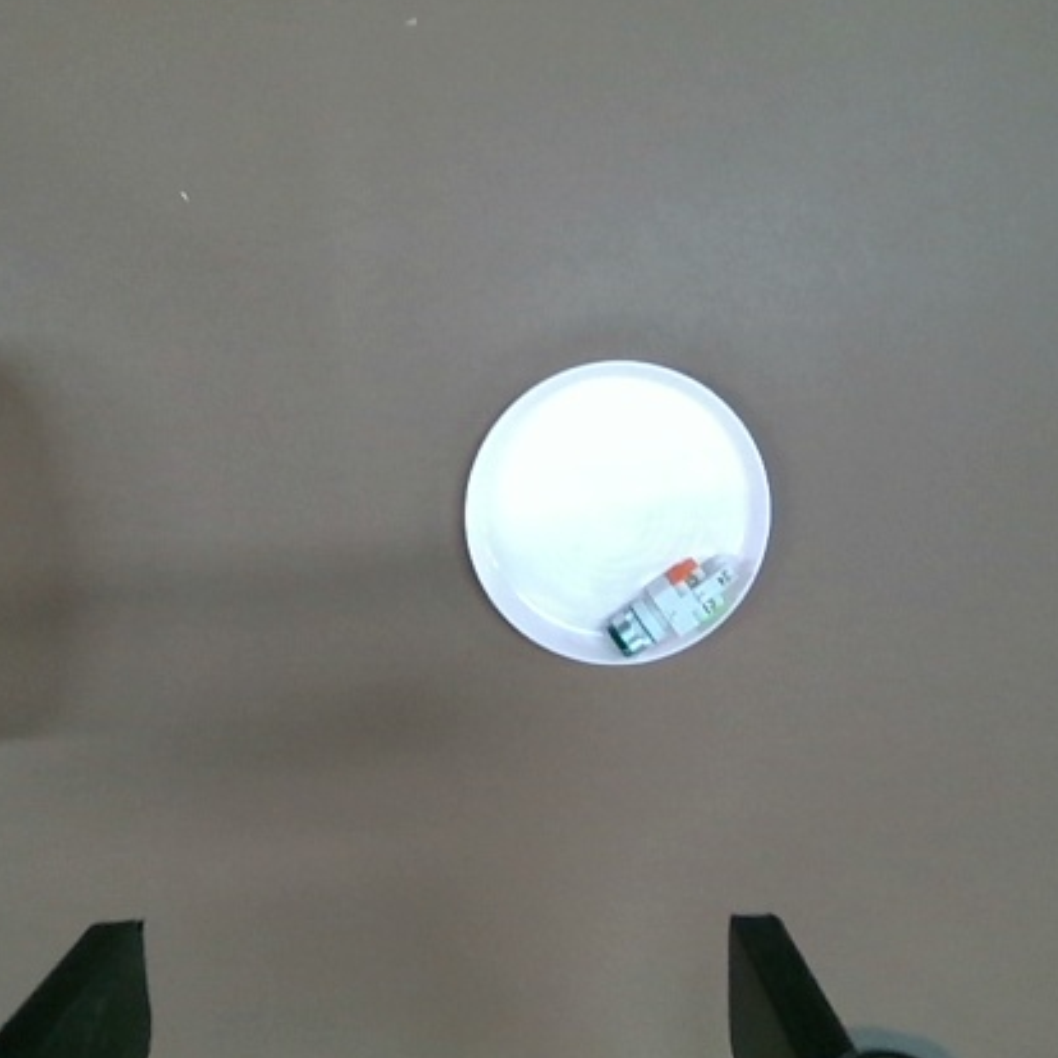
To pick up the white plate @ (619,471), how wide is it across?
A: 4 in B: 7 in C: 14 in
B: 7 in
Depth estimate for the white plate @ (619,471), please.
A: 51 in B: 24 in
B: 24 in
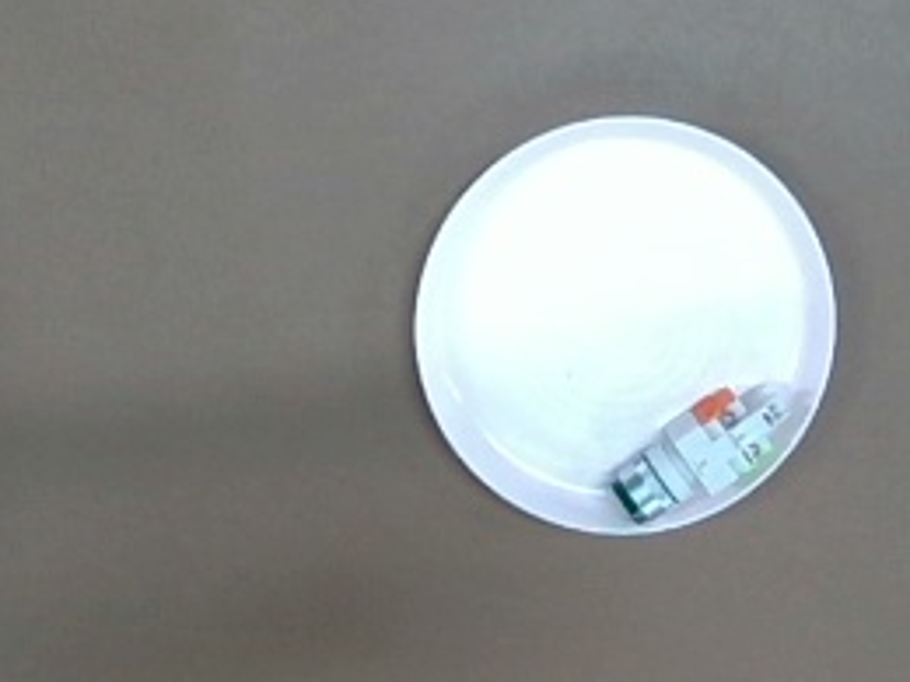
Depth estimate for the white plate @ (628,271), please.
A: 41 in B: 24 in
B: 24 in
